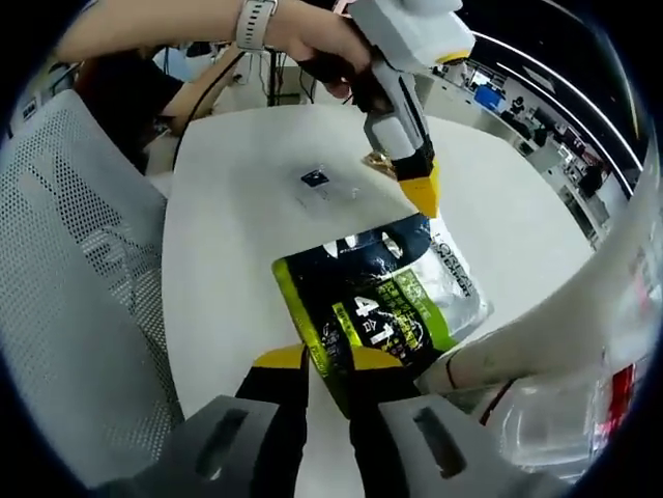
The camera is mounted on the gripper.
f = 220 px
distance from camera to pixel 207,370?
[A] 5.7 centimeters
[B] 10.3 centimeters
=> B
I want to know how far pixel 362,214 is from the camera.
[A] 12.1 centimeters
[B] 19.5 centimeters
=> B
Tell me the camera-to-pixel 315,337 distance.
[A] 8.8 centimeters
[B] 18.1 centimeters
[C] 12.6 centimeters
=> C
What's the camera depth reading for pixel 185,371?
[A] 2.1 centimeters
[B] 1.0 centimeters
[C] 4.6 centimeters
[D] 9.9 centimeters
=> D
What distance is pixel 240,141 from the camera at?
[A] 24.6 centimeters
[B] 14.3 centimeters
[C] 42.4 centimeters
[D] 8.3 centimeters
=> A
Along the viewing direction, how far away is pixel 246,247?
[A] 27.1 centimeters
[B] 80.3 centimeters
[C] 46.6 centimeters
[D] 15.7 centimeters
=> D
